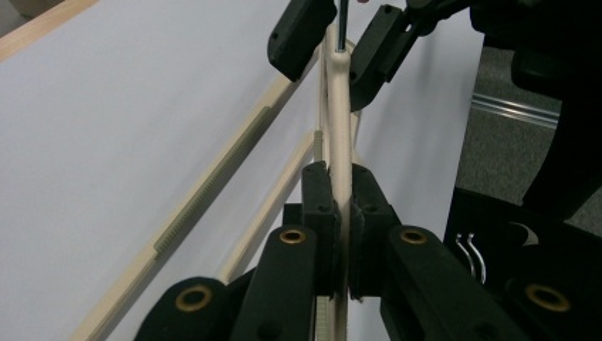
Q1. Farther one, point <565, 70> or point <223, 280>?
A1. point <565, 70>

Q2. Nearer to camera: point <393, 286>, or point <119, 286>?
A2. point <393, 286>

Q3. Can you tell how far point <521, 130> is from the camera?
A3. 107.8 centimetres

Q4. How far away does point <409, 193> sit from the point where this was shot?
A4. 23.7 centimetres

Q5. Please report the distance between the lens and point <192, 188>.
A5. 24.5 centimetres

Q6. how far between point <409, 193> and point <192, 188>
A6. 17.0 centimetres

